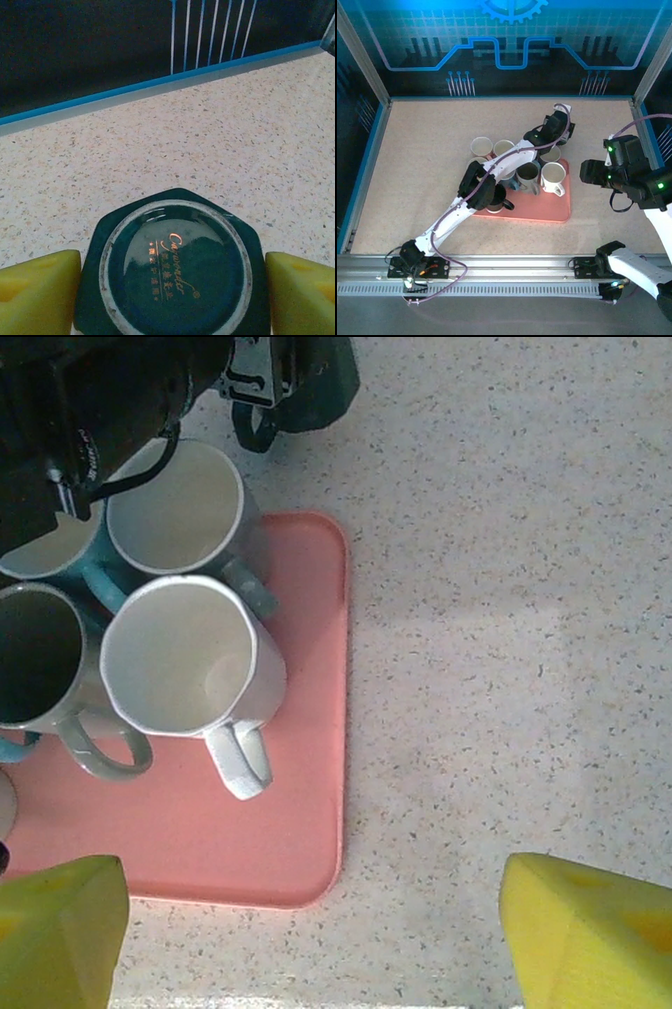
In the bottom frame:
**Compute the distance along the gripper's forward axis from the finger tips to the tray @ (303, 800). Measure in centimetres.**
Projected onto the approach axis, the distance from the fingertips to the tray @ (303, 800) comes to 22.0cm.

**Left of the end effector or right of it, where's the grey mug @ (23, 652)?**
Relative to the end effector, the grey mug @ (23, 652) falls on the left.

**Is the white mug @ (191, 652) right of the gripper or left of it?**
Relative to the gripper, the white mug @ (191, 652) is on the left.

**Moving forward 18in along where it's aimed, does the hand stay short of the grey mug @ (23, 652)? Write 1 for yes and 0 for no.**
0

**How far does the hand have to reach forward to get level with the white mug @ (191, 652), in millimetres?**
Counting only the direction the gripper points, the white mug @ (191, 652) is ahead of the jaw tips by 249mm.

